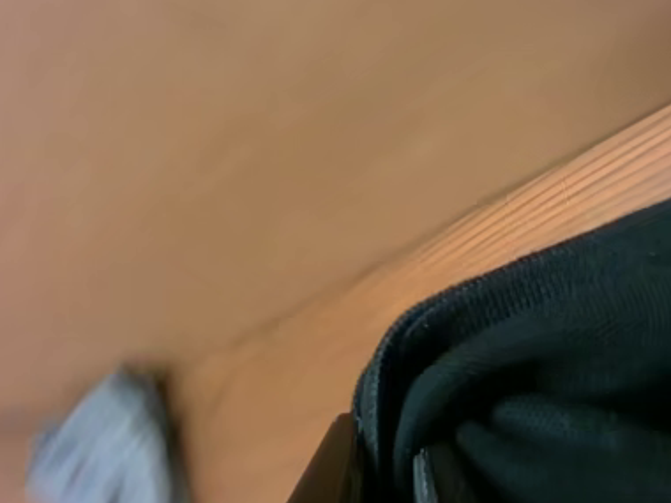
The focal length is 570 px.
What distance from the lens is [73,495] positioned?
0.846 meters

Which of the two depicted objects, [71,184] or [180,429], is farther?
[180,429]

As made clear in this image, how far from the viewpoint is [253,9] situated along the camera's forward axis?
0.323 meters

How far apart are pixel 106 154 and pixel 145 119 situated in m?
0.050

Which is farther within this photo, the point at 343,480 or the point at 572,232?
the point at 572,232

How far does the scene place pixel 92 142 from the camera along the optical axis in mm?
411

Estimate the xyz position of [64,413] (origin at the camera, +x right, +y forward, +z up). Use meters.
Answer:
(-0.449, 1.003, -0.271)

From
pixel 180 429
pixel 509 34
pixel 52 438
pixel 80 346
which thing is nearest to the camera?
pixel 509 34

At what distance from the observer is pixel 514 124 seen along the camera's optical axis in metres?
0.420

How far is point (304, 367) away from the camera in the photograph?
0.639 meters

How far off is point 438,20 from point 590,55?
0.111m

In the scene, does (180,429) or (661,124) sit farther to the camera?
(180,429)

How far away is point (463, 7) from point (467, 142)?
126mm

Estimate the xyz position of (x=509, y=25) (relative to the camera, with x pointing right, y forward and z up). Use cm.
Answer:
(10.7, 34.0, 13.9)

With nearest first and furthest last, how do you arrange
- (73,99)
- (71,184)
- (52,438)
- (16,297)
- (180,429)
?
(73,99) → (71,184) → (16,297) → (180,429) → (52,438)

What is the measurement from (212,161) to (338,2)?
16.5 cm

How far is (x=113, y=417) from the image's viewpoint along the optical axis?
0.781m

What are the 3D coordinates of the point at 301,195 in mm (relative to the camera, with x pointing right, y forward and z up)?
(-27, 484, 47)

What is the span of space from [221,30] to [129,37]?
52 millimetres

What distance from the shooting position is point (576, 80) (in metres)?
0.381

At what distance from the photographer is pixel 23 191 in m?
0.453

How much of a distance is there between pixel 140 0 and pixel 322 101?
0.126 m

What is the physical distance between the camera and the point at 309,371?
0.629 meters
